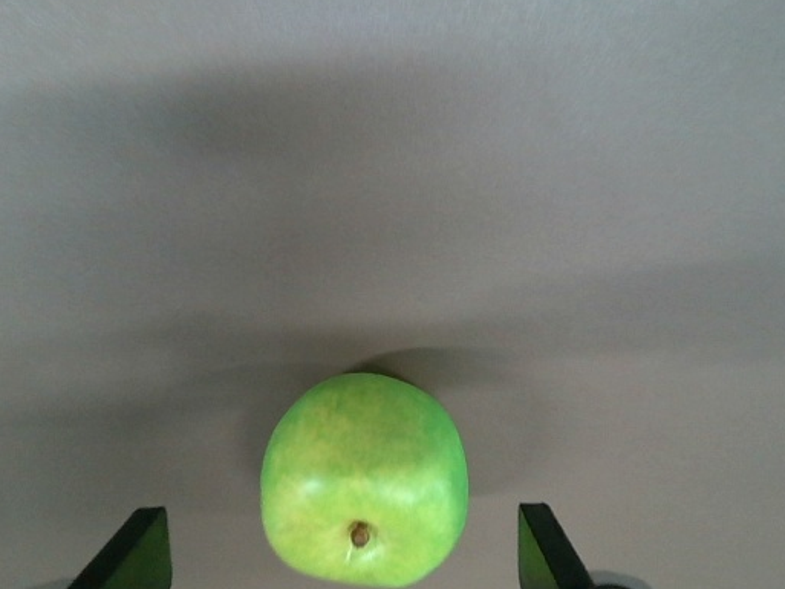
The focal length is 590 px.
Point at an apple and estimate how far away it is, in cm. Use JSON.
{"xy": [366, 481], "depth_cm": 20.1}
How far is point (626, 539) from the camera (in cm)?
29.1
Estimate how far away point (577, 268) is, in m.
0.23
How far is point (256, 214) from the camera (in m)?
0.23
